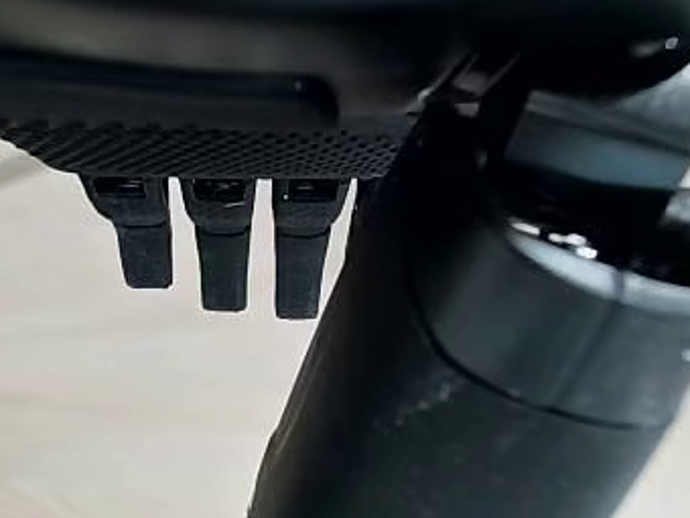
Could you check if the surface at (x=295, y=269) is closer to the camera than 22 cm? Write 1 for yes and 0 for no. 1
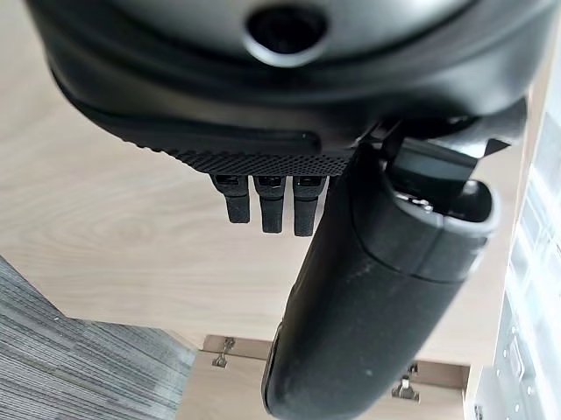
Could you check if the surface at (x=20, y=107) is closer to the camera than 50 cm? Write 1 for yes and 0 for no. 1
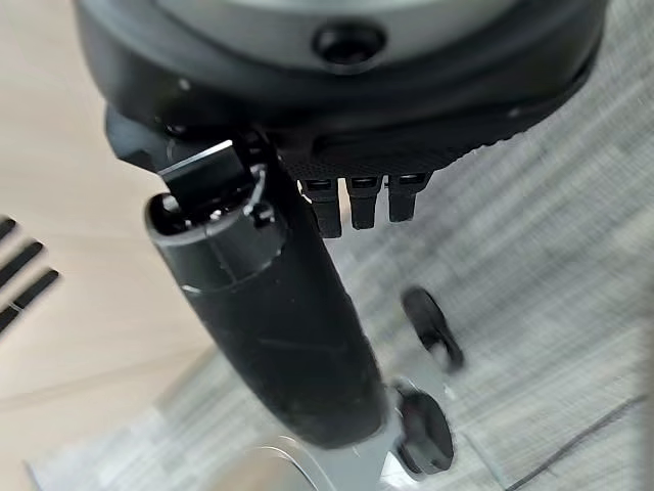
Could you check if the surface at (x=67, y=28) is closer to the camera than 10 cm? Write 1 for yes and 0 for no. 0
